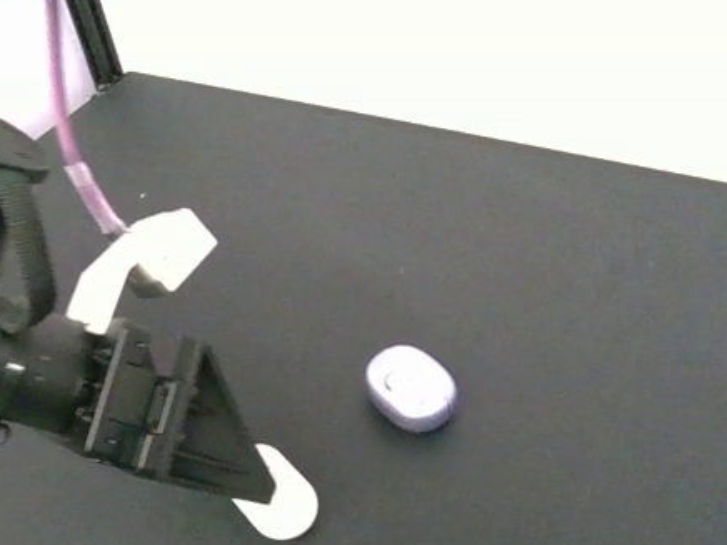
Q1. How far should the jaws open to grab the small grey-purple oval case at [409, 379]? Answer in a sentence.
A1. I'd say 6.0 centimeters.

Q2. Guess how far the small grey-purple oval case at [409, 379] is from the lens. Tell me briefly.
A2. Roughly 44.7 centimeters from the viewpoint.

